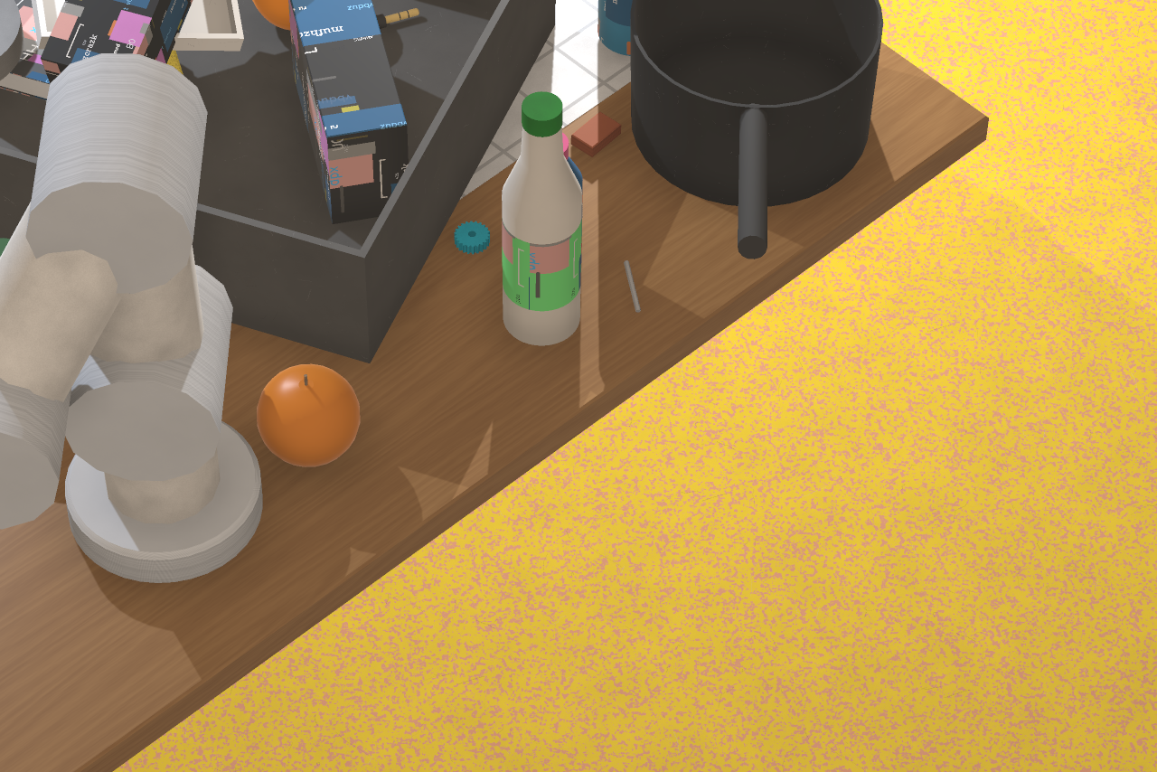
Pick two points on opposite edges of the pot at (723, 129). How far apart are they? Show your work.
Physical span ~ 18.9 cm
Edge pixels: (632, 129), (869, 129)
Span in pixels = 869 - 632 = 237 px
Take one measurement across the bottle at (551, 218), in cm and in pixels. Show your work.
Physical span ~ 5.9 cm
Edge pixels: (502, 218), (581, 218)
Span in pixels = 581 - 502 = 79 px
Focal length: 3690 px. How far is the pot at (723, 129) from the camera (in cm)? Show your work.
Depth = focal length * physical span / span in pixels = 3690 * 18.9 / 237 = 294.3 cm
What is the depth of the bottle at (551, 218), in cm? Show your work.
Depth = focal length * physical span / span in pixels = 3690 * 5.9 / 79 = 275.6 cm
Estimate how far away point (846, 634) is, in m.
3.560
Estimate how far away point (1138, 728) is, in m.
3.491
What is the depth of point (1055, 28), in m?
4.107
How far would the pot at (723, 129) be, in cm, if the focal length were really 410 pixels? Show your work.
Depth = focal length * physical span / span in pixels = 410 * 18.9 / 237 = 32.7 cm
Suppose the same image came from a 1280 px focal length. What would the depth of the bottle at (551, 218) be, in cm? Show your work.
Depth = focal length * physical span / span in pixels = 1280 * 5.9 / 79 = 95.6 cm
